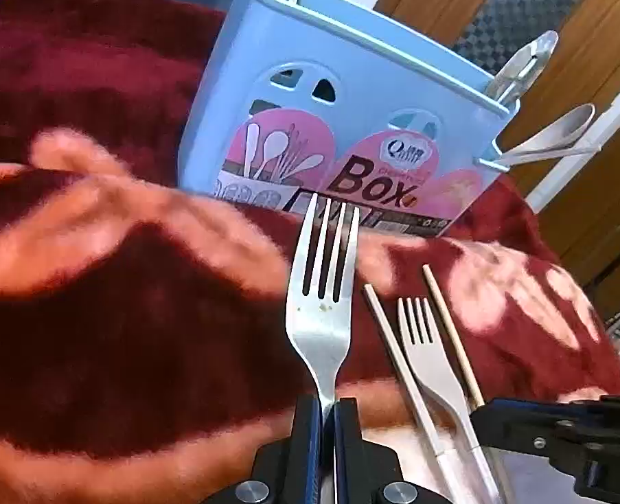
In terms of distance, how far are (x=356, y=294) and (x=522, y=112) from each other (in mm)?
1446

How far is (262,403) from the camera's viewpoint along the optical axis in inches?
5.71

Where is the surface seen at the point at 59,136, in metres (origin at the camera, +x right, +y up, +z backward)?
(-0.142, 0.069, -0.206)

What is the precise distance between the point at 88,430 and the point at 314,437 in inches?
2.88

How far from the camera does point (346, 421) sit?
0.336 feet

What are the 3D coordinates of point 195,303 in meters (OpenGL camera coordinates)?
(-0.045, -0.019, -0.160)

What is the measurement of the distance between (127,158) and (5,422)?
0.163m

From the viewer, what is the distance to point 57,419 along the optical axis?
0.108 meters

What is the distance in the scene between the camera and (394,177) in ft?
0.738

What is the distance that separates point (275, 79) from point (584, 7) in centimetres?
148.8

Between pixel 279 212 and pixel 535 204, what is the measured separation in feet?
4.915

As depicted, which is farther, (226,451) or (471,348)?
(471,348)

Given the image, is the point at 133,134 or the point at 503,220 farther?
the point at 503,220

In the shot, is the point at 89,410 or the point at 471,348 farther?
the point at 471,348

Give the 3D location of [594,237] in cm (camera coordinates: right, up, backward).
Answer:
(80.9, 6.4, -102.1)

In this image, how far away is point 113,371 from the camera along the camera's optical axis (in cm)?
12.8

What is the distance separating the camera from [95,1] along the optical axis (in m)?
0.328

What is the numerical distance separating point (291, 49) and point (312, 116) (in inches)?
1.37

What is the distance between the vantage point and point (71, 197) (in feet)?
0.542

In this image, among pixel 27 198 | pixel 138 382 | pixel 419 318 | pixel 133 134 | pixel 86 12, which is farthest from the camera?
pixel 86 12

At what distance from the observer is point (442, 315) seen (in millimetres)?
221

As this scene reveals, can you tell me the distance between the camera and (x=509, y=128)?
138.2 cm

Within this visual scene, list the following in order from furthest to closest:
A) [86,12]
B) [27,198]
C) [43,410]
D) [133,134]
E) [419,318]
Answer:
[86,12] → [133,134] → [419,318] → [27,198] → [43,410]
